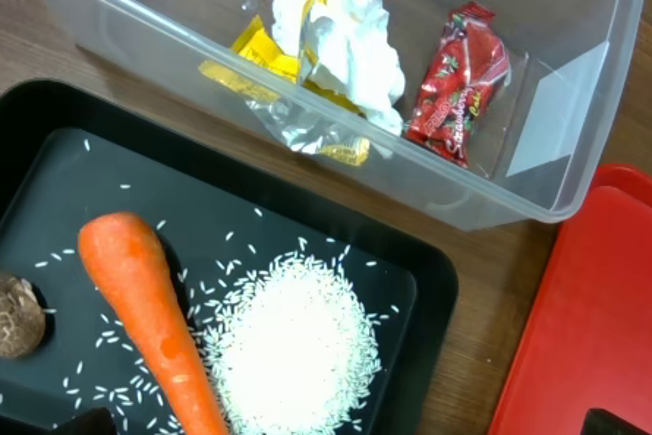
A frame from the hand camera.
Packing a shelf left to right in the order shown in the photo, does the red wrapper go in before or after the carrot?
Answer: after
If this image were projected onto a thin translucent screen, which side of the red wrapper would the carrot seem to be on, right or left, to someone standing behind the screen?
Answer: right
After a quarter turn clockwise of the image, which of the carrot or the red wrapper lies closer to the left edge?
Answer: the carrot
